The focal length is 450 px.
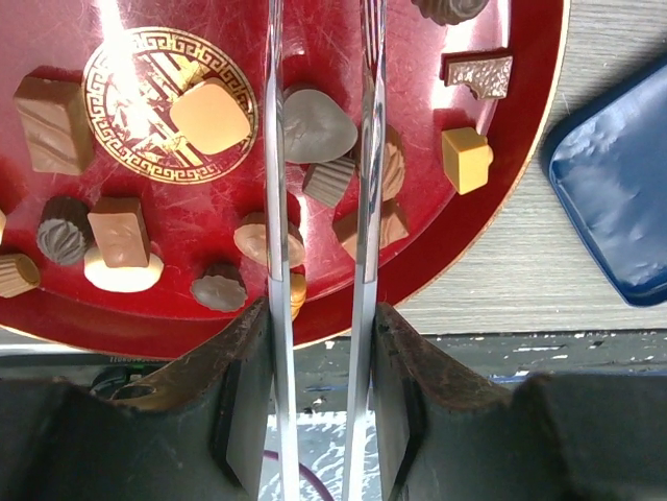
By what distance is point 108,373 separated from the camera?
302 mm

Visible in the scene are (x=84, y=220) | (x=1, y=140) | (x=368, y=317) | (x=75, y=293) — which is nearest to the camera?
(x=368, y=317)

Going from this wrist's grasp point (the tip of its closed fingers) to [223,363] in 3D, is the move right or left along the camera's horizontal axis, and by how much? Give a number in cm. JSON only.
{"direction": "left", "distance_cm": 1.7}

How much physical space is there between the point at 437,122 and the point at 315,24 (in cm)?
7.0

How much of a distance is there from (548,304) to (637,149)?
0.127 meters

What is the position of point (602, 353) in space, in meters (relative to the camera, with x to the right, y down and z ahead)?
(0.227, 0.086, 0.379)

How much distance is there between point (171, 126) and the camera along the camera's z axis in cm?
19.1

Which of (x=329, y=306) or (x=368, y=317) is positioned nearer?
(x=368, y=317)

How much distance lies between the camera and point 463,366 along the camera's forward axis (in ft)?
0.292

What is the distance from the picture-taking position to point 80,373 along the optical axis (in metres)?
0.304

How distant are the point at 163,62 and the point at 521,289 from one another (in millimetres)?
252

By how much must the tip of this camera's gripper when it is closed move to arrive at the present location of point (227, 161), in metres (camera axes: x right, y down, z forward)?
(-0.044, -0.060, 0.057)

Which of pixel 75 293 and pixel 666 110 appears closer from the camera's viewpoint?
pixel 666 110

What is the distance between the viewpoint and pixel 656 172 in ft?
0.783

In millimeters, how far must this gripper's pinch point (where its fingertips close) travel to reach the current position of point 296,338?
131

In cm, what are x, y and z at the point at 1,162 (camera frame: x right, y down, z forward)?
(-14.6, -3.9, 19.5)

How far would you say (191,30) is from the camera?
0.543 ft

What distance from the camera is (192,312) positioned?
279mm

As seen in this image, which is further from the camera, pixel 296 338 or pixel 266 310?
pixel 296 338

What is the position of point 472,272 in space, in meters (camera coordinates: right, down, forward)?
(0.088, 0.014, 0.286)

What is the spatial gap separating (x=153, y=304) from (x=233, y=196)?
0.320 feet

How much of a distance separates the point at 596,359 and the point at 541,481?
1.354 ft

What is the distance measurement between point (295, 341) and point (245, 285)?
0.171 ft

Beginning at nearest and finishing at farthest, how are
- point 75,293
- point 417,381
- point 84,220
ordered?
point 417,381 → point 84,220 → point 75,293

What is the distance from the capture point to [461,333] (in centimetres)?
33.6

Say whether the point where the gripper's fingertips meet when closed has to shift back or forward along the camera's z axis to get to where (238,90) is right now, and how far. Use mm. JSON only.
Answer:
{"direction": "forward", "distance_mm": 33}

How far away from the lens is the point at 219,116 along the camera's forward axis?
178mm
